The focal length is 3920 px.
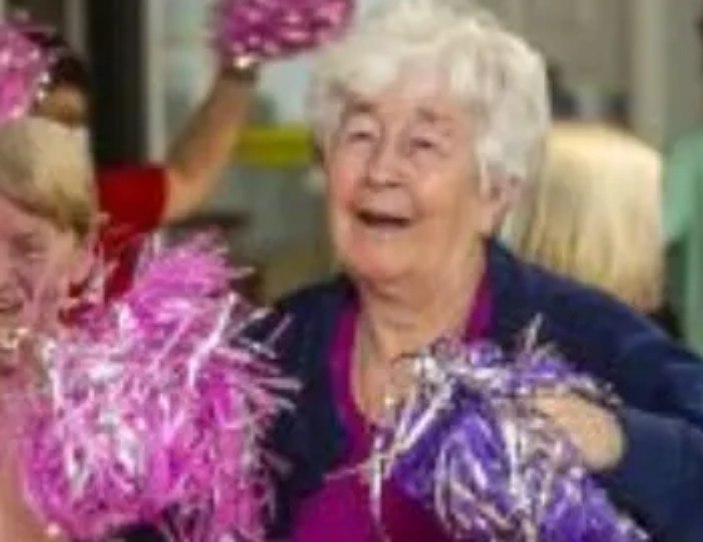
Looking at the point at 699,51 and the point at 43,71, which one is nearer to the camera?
the point at 43,71

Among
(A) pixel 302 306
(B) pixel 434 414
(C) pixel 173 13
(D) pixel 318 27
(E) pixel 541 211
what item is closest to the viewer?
(B) pixel 434 414

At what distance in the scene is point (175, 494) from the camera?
2576 millimetres

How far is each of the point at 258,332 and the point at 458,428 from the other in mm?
442

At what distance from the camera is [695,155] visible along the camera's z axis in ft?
18.9

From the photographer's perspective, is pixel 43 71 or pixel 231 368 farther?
pixel 43 71

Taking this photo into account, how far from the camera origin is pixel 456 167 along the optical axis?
279 cm

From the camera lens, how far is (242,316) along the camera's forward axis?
2.75 meters

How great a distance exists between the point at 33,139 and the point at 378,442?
2.22 feet

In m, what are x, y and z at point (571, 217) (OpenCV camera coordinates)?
(0.20, -0.05, 3.53)

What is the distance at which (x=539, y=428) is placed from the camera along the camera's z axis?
8.13ft

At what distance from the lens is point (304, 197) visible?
949 cm

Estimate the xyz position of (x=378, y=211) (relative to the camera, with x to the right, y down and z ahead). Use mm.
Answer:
(19, -42, 2764)

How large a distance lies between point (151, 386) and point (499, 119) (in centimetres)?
40

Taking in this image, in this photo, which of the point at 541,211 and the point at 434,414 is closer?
the point at 434,414

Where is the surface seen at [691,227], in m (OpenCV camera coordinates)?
(0.51, -0.06, 5.83)

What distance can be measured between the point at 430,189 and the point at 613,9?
6.79 m

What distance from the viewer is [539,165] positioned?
292cm

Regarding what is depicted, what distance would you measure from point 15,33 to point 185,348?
120cm

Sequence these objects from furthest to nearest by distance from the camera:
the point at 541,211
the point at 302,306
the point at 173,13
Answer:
the point at 173,13 → the point at 541,211 → the point at 302,306

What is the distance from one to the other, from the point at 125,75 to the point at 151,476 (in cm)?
571

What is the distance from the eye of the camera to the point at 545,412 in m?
2.50

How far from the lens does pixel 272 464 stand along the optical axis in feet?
9.20
